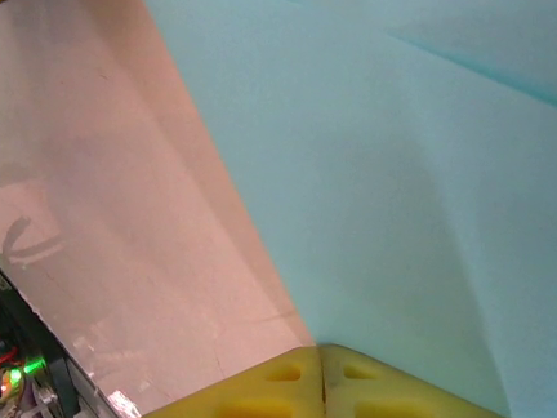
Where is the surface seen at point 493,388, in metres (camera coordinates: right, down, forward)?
(0.029, 0.024, 0.066)

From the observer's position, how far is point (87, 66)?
12.9cm

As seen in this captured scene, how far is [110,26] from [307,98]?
6.1 cm

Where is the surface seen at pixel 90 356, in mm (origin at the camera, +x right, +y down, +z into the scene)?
(-88, 70, 249)

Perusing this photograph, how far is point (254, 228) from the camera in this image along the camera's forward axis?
97 mm

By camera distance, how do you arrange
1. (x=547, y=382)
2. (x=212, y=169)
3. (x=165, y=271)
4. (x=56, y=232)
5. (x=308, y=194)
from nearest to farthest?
(x=547, y=382)
(x=308, y=194)
(x=212, y=169)
(x=165, y=271)
(x=56, y=232)

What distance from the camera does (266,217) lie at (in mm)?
92

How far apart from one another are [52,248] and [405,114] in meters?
0.205

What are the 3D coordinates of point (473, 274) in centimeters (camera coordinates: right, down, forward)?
(2.4, 0.8, 6.2)

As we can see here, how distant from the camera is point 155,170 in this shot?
12.1cm

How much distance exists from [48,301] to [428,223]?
0.852ft

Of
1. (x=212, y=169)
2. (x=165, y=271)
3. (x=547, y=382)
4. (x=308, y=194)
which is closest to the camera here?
(x=547, y=382)

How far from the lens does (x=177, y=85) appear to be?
0.326ft

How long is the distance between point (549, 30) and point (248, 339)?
9.1 cm

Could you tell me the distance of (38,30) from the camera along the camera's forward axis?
14.6cm

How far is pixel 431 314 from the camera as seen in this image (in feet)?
0.230

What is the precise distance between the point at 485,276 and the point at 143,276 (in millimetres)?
114

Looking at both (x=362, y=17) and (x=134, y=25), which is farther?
(x=134, y=25)

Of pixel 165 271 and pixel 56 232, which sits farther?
pixel 56 232

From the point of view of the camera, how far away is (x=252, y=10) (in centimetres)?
7.5

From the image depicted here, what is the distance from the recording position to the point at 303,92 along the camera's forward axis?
73 mm

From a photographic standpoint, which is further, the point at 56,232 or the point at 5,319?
the point at 5,319
